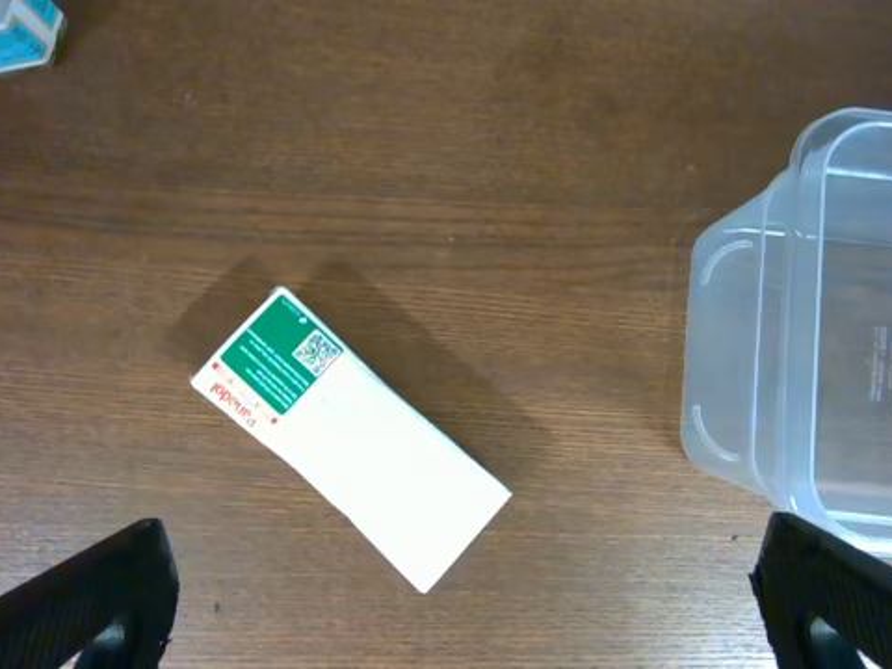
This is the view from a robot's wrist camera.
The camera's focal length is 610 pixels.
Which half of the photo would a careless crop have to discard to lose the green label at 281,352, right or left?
left

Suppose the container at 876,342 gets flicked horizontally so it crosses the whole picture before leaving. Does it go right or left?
left

